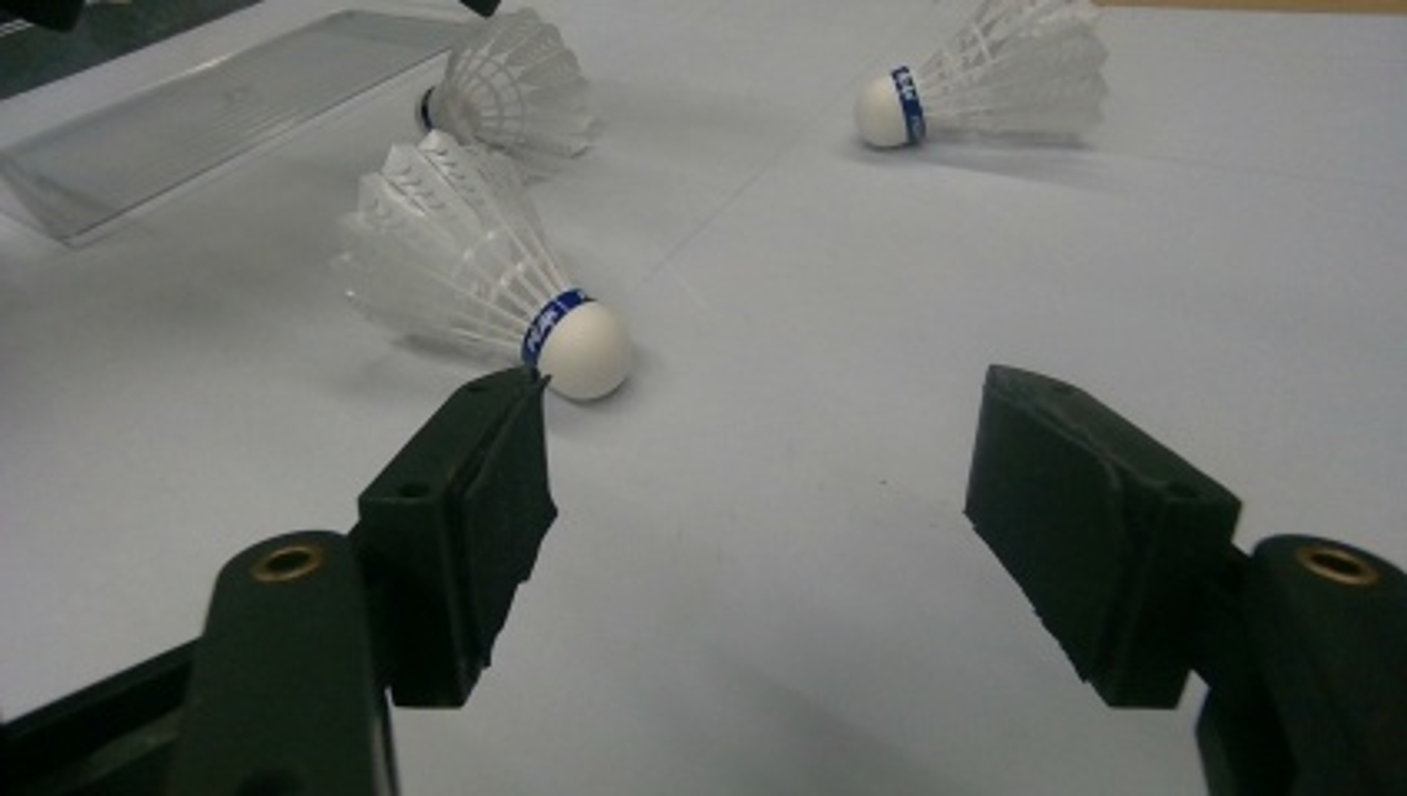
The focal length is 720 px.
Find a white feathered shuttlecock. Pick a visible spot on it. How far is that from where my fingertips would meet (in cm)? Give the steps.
Where the fingertips would meet: pixel (759, 440), depth: about 11.2 cm
White feathered shuttlecock: pixel (456, 276), depth: about 18.7 cm
Forward = object depth - fingertip depth = 18.7 - 11.2 = 7.5 cm
Right of the fingertips: about -7.3 cm
Down from the fingertips: about -3.8 cm
Straight-line distance = sqrt(forward^2 + right^2 + down^2) = sqrt(7.5^2 + (-7.3)^2 + (-3.8)^2) = 11.1 cm
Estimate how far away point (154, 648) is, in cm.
15.6
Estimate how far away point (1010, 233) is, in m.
0.230
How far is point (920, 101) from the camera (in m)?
0.259
